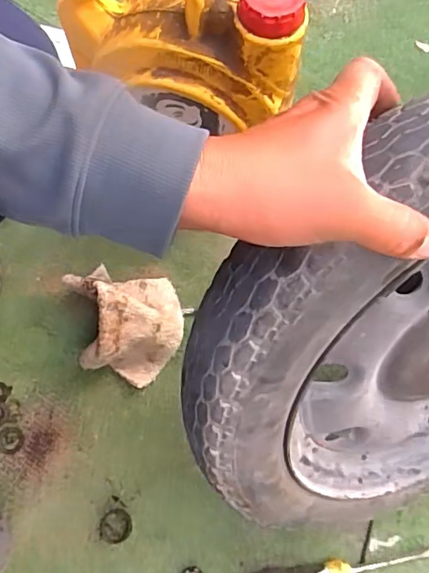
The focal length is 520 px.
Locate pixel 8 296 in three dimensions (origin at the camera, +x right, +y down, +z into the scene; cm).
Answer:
(-25.5, 1.0, 66.2)

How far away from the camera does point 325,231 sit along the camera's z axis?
25.9cm

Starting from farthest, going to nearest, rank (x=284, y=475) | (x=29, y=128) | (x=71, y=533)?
(x=71, y=533)
(x=284, y=475)
(x=29, y=128)

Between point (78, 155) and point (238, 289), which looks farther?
point (238, 289)

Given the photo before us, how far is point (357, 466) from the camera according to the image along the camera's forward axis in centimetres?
49.9

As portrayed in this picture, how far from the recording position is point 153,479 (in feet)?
2.019

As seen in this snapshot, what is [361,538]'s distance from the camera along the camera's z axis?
1.976ft

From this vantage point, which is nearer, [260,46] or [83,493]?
[260,46]

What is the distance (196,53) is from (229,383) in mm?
290

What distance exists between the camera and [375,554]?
1.945ft

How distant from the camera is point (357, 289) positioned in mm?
294

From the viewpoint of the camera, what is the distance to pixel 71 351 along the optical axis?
64.1cm

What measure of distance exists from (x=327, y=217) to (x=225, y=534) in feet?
1.501

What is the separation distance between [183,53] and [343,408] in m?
0.329

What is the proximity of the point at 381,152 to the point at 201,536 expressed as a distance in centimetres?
47.6

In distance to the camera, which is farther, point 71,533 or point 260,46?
point 71,533

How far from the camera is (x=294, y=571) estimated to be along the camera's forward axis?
23.06 inches

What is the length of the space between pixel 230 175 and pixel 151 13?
0.969 feet

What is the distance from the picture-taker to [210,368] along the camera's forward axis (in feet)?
1.098

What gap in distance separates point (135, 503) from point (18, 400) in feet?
0.580

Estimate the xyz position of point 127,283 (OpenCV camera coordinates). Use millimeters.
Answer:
(-104, -5, 635)

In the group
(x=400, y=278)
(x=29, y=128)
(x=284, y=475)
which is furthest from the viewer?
(x=284, y=475)

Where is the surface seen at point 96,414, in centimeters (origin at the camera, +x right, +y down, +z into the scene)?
(-13.6, 14.5, 63.1)
